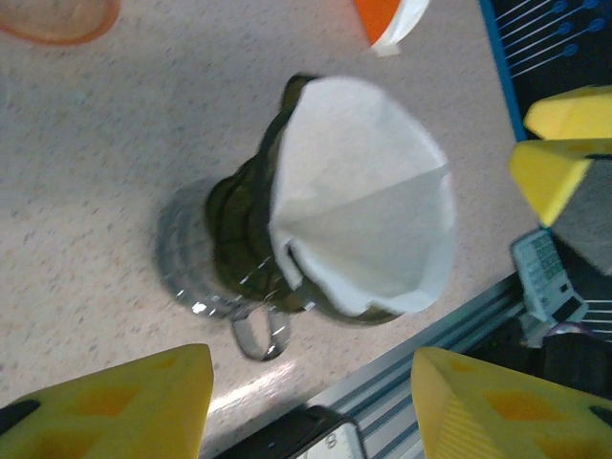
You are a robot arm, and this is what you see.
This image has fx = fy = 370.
How much lateral travel brings the tool tip in line with the filter at (359,220)? Tell me briefly.
Answer:
It comes to 2 centimetres to the right.
am I lined up on the dripper at (244,244) to within 3 centimetres
Answer:
no
Going 5 centimetres along the direction the fingers point: short of the filter at (359,220) still?
Answer:
yes
After going 28 centimetres forward, am I still short of the dripper at (244,244)?
Answer:
no
